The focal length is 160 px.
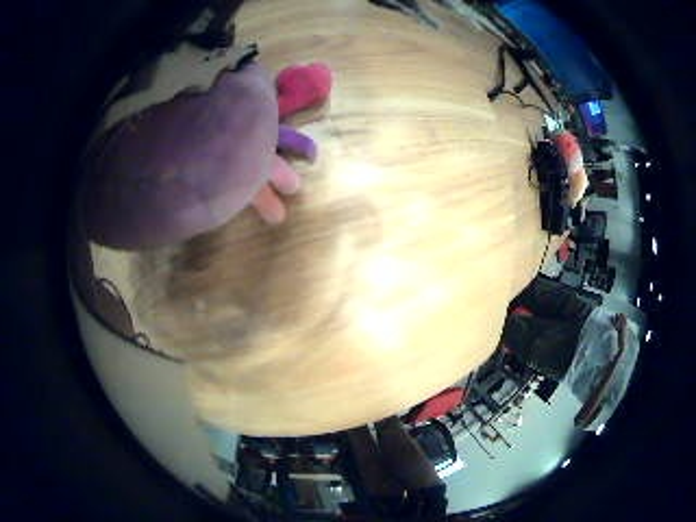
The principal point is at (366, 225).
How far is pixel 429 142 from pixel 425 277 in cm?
9.6

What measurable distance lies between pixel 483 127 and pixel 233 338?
0.888 feet

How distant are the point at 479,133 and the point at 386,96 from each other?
0.296 ft

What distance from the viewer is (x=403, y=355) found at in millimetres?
124

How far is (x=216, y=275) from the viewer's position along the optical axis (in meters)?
0.08

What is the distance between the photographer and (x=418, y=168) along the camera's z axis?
0.323 feet

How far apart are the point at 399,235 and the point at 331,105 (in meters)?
0.09

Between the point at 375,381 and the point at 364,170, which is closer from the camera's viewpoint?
the point at 364,170

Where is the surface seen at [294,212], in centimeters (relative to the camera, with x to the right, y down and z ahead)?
(-3.7, -1.5, 8.5)

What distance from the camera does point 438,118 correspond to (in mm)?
96

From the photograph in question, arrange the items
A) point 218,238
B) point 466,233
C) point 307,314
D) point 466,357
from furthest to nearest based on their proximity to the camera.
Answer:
point 466,357
point 466,233
point 307,314
point 218,238

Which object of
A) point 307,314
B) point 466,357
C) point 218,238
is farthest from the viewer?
point 466,357

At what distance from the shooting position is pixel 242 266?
0.08 m

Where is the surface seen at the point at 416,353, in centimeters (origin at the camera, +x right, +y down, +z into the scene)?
(5.0, 10.5, 12.8)

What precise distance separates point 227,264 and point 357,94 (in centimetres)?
13.2

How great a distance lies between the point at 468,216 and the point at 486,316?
4.92 inches

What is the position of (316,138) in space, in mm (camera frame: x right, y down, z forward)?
(-26, -57, 81)

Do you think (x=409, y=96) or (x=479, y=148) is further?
(x=479, y=148)

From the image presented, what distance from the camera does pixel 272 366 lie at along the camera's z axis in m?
0.10

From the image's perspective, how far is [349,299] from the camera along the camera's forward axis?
102mm

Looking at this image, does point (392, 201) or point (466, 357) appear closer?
point (392, 201)

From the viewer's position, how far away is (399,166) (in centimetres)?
9.5

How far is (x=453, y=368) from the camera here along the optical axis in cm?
15.3
